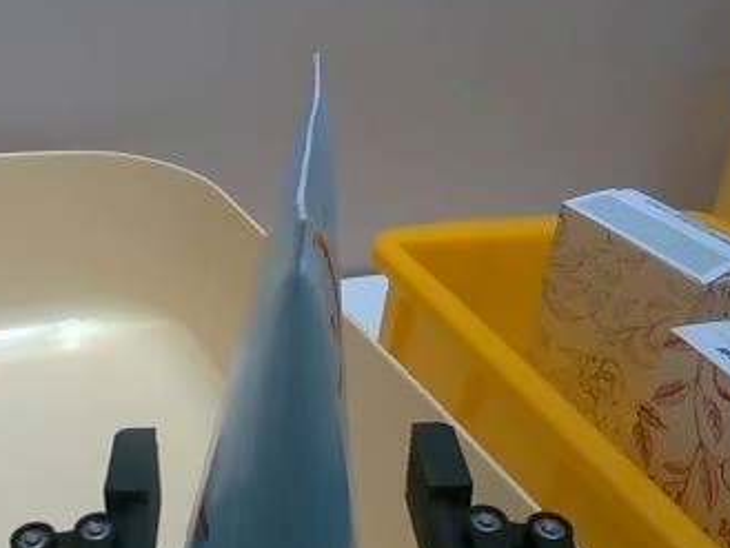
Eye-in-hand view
Is pixel <407, 320> or pixel <688, 29> the nearer one?
1: pixel <407, 320> 2: pixel <688, 29>
1
Depth estimate for pixel <553, 535>, please.
1: 16.0 centimetres 2: 28.2 centimetres
1
depth from camera for pixel <369, 500>
1: 26.7 centimetres 2: 39.4 centimetres
1
Pixel <347, 515> is how far from the camera?
1: 26.9 centimetres 2: 51.4 centimetres 3: 14.1 centimetres
3
How far into the scene is pixel <726, 225>, counting from the camera?
1: 26.6 centimetres 2: 49.8 centimetres 3: 14.2 centimetres
2
What's the as-the-crow-flies distance from pixel <369, 500> to pixel <726, 225>?
1: 18.2 centimetres 2: 31.5 centimetres
2
Measure pixel <688, 29> to pixel <553, 535>, straight line.
1: 10.5 centimetres 2: 82.1 centimetres 3: 20.8 centimetres 4: 41.3 centimetres
4
How far is pixel <207, 238> from where the picture was taken?
1: 34.3 centimetres 2: 72.7 centimetres
1
